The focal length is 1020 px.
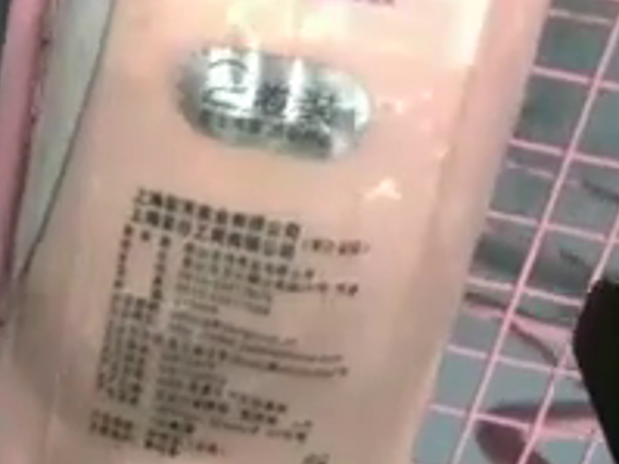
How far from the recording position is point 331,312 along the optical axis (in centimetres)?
15.7

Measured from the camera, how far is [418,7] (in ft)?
0.493

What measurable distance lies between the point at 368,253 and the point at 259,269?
0.016 meters

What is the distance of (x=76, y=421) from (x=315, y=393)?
0.130ft

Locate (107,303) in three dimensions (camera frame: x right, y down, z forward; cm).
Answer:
(-3.1, 1.1, 15.8)

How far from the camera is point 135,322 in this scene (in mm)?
157

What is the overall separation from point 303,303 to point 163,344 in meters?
0.022

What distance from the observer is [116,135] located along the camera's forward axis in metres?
0.154

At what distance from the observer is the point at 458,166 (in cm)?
15.8

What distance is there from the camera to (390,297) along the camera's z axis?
0.526 ft

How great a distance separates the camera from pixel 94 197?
0.157 meters

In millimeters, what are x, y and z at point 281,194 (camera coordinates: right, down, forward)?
(-4, -5, 151)

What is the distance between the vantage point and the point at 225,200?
0.151 m

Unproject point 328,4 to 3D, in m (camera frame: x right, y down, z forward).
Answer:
(0.002, -0.031, 0.148)

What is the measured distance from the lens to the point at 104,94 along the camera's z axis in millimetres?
154
